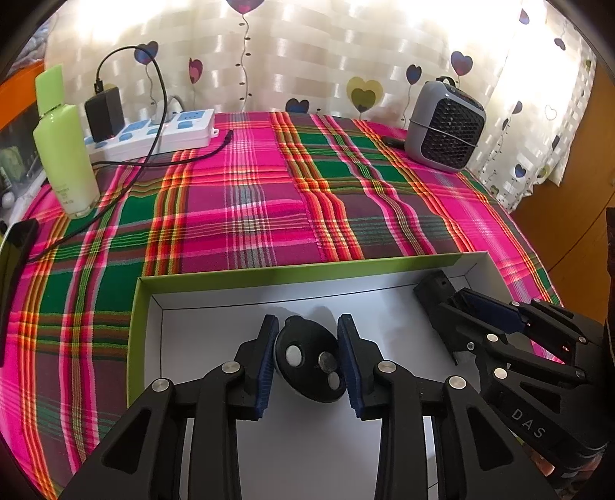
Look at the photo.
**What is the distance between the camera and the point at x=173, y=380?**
Approx. 4 in.

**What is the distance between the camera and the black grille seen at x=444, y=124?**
Approx. 9 in.

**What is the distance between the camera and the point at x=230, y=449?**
Approx. 2 in.

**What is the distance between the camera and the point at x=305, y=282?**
Approx. 5 in.

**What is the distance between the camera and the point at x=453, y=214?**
Approx. 9 in.

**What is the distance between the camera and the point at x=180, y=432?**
Approx. 2 in.

